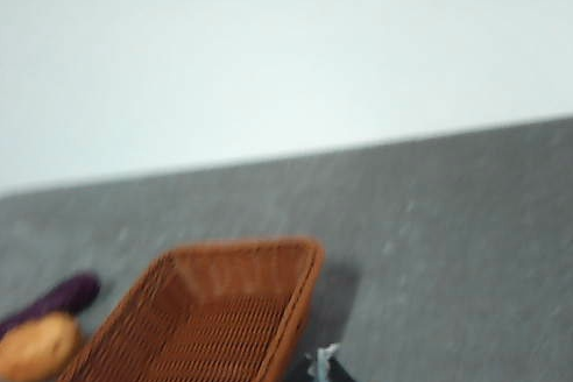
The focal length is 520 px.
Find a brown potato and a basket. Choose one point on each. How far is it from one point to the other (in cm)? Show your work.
Brown potato: at (40, 346), depth ≈ 51.8 cm
Basket: at (195, 346), depth ≈ 51.4 cm
Difference across the image ≈ 15.2 cm
Depth difference = 51.8 - 51.4 = 0.4 cm
Total distance = √(difference across the image² + depth difference²) = √(15.2² + 0.4²) = 15.2 cm
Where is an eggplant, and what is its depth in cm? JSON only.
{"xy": [71, 296], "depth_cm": 61.8}
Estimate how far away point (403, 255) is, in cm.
55.7
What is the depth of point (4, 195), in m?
1.023
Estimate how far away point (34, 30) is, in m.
0.804
